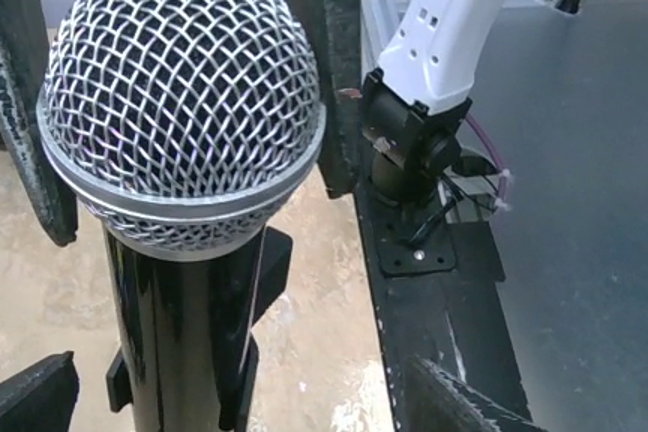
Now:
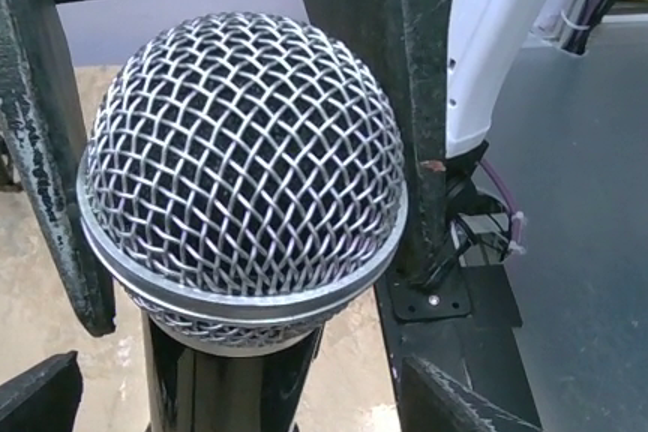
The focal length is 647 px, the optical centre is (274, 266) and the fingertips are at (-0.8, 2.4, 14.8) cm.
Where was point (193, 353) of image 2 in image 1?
[146, 261]
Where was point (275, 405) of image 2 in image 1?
[223, 311]
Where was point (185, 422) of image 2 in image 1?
[148, 333]
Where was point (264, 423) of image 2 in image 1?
[215, 329]
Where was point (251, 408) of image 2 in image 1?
[202, 314]
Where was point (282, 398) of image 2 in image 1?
[230, 304]
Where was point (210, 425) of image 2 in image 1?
[170, 335]
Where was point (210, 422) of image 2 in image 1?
[170, 332]
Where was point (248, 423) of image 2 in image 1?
[202, 330]
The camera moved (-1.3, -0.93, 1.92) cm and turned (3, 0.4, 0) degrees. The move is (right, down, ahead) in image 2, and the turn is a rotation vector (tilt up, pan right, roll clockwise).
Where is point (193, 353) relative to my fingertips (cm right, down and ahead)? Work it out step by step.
Match in image 1: (146, 261)
Lens distortion: small
Without the rotation = (146, 261) rotated by (-3, -0.4, 0) degrees = (141, 295)
Parallax in y = 295 - 353 = -58 px
Pixels from centre = 295 - 266 = 29 px
Depth = (focal length * move down - pixels from centre * move ahead) / parallax = (647 * (-0.93) - 29 * 1.92) / (-58) = (-601.71 - 55.68) / (-58) = -657.39 / (-58) = 11.3 cm
Right of the camera = (x - centre x) * depth / focal length = (193 - 274) * 11.3 / 647 = -1.4 cm
Down from the camera = (y - centre y) * depth / focal length = (353 - 266) * 11.3 / 647 = 1.5 cm
From the fingertips = (right, down, depth) - fingertips = (-1.4, 1.5, 11.3) - (-0.8, 2.4, 14.8) = (-0.6, -0.9, -3.5) cm
Is that point where the fingertips would close? no
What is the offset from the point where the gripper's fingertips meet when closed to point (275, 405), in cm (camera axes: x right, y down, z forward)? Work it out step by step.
Match in image 1: (223, 311)
Lens distortion: small
Without the rotation = (223, 311) rotated by (-3, -0.4, 0) degrees = (218, 345)
Parallax in y = 345 - 405 = -60 px
Pixels from centre = 345 - 266 = 79 px
Depth = (focal length * move down - pixels from centre * move ahead) / parallax = (647 * (-0.93) - 79 * 1.92) / (-60) = (-601.71 - 151.68) / (-60) = -753.39 / (-60) = 12.6 cm
Right of the camera = (x - centre x) * depth / focal length = (275 - 274) * 12.6 / 647 = 0.0 cm
Down from the camera = (y - centre y) * depth / focal length = (405 - 266) * 12.6 / 647 = 2.7 cm
From the fingertips = (right, down, depth) - fingertips = (0.0, 2.7, 12.6) - (-0.8, 2.4, 14.8) = (0.8, 0.3, -2.2) cm
Is that point where the fingertips would close? maybe
